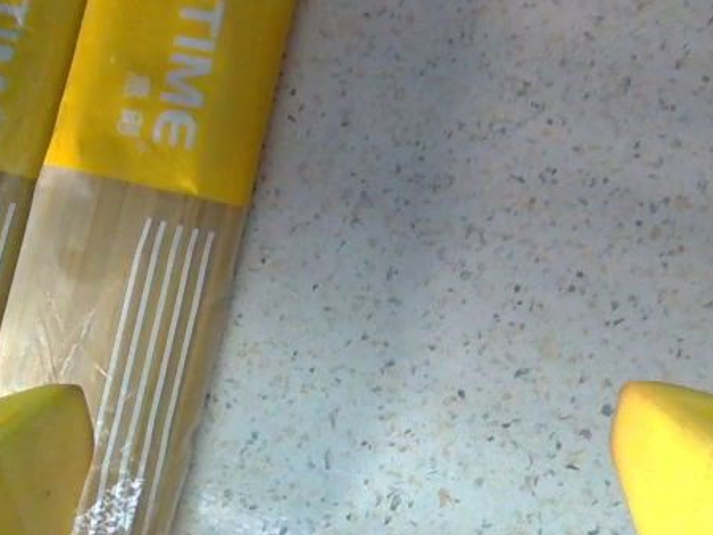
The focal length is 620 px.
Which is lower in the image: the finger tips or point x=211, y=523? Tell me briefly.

In the image, point x=211, y=523 appears lower than the finger tips.

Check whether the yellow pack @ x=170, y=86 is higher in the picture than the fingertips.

Yes.

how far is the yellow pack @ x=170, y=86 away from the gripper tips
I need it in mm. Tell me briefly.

Approximately 154 millimeters.

